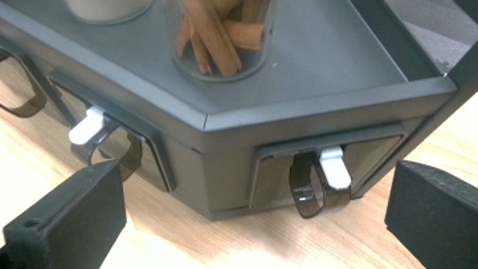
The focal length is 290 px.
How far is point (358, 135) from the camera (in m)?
0.14
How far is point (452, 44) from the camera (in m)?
1.43
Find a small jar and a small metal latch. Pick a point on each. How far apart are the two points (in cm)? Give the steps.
Small jar: at (219, 21), depth ≈ 12.7 cm
Small metal latch: at (333, 164), depth ≈ 14.6 cm
Difference across the image ≈ 8.6 cm
Depth difference = 14.6 − 12.7 = 1.9 cm
Total distance = √(difference across the image² + depth difference²) = √(8.6² + 1.9²) = 8.8 cm
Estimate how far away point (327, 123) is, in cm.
13.0
